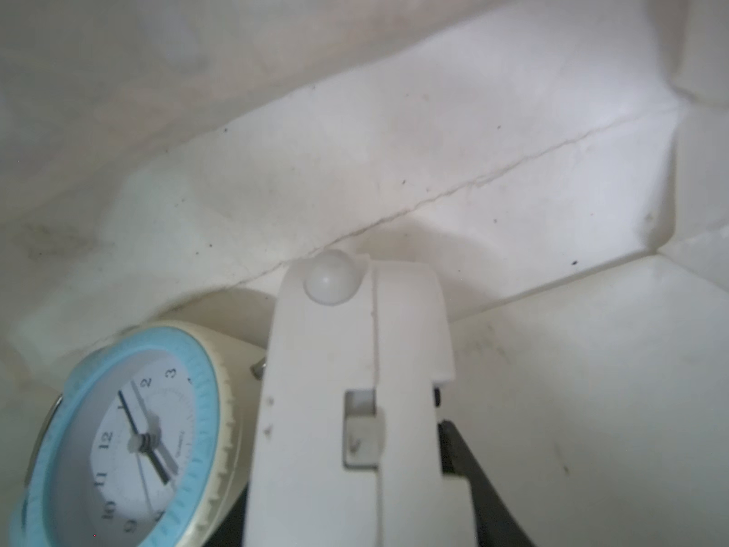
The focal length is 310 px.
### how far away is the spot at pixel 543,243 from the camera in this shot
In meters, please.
0.123

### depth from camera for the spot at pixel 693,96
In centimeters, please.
8.8

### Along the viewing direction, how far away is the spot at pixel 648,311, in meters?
0.112

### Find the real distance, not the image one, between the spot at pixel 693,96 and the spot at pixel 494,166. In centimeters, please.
5.5

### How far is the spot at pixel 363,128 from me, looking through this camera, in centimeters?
9.8

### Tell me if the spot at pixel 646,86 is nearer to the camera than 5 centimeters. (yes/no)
no

